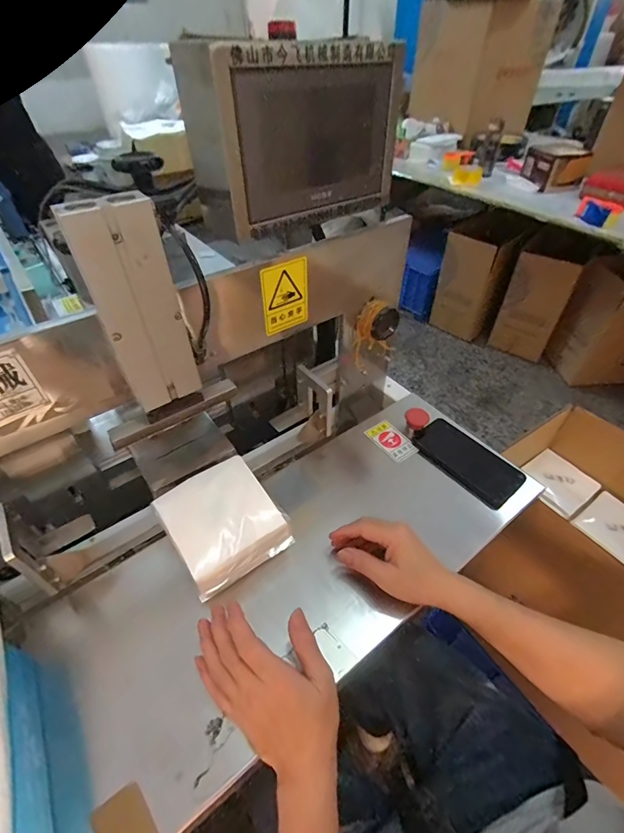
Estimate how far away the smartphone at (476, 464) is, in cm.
58.7
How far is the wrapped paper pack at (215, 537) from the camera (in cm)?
44.8
